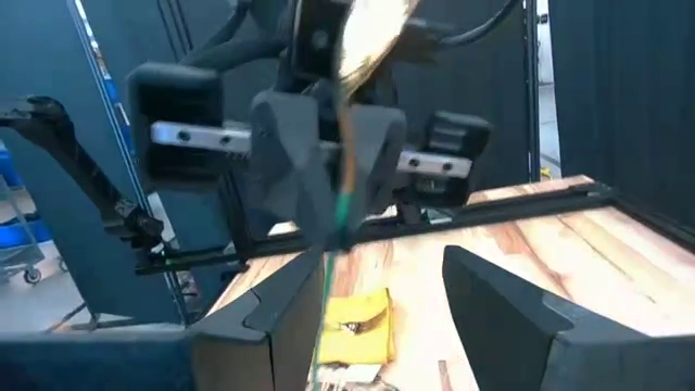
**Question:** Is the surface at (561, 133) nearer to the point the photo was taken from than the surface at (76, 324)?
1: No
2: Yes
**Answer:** 2

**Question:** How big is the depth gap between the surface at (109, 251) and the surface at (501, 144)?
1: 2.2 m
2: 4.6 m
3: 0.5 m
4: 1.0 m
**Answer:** 3

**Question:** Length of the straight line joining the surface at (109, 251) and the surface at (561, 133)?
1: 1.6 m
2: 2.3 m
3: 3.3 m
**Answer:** 2

